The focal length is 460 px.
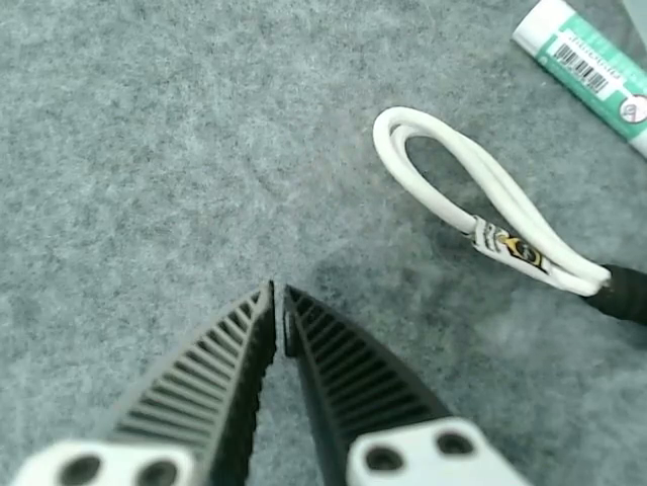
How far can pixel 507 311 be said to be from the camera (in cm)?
15.6

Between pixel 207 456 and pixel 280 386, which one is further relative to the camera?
pixel 280 386

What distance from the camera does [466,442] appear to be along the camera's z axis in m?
0.074

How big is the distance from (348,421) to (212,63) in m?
0.151

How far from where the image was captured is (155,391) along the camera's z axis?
0.294ft

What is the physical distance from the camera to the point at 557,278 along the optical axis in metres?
0.146

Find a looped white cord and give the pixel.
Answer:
(497, 186)

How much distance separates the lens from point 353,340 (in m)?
0.103

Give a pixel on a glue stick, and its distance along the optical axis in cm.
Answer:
(586, 66), 16.4 cm

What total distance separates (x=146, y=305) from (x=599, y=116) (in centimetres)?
18.0

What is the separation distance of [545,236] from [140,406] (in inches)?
4.93

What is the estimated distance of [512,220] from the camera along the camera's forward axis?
14.8 cm

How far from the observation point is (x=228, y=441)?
0.082m

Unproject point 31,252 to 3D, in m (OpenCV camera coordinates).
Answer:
(-0.105, 0.001, 0.165)

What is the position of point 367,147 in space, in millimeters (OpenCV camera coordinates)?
(17, -38, 170)

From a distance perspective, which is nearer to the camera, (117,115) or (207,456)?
(207,456)

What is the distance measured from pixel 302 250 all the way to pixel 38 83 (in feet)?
0.414

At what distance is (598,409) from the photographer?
0.148 meters
